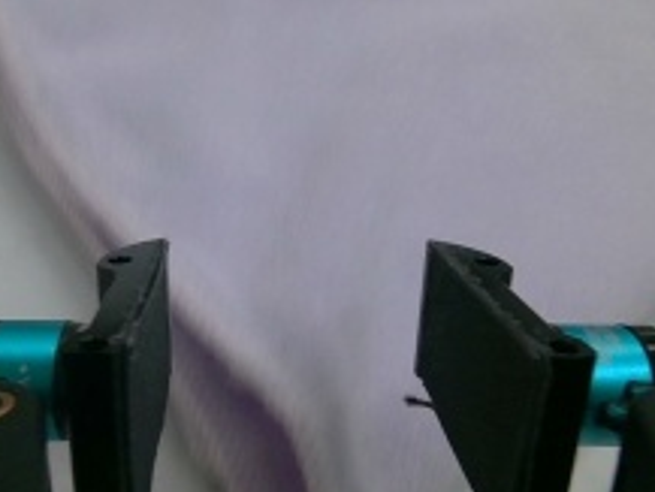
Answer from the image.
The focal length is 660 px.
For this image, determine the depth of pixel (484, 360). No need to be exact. 9 centimetres.
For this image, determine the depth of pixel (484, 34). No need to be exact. 28 centimetres.
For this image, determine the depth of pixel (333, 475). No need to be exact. 12 centimetres.
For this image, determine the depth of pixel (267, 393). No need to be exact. 12 centimetres.
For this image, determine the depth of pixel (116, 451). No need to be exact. 7 centimetres.
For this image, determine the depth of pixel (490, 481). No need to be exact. 8 centimetres.
